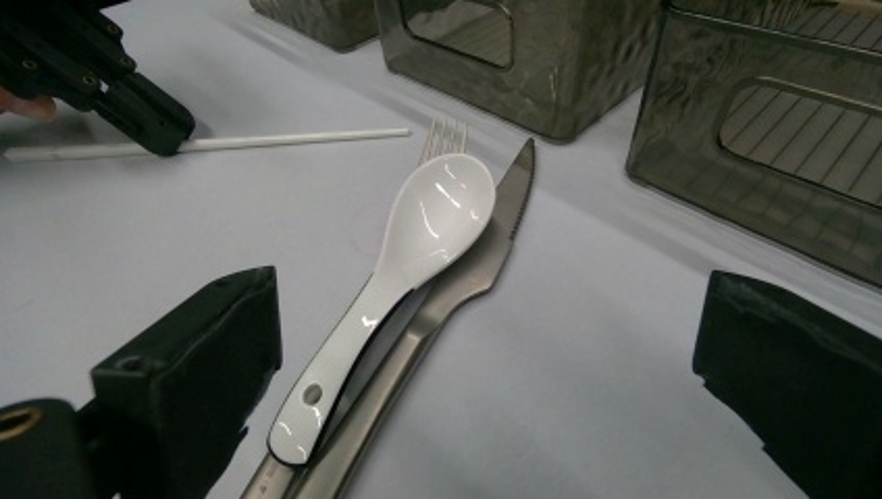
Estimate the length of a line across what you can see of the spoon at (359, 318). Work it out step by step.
Real size ≈ 13.1 cm
Opposite edges: (269, 439), (477, 161)
Size in pixels = √((477 - 269)² + (439 - 161)²) = 347 px
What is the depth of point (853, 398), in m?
0.063
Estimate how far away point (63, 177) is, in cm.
26.3
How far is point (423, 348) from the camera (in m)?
0.162
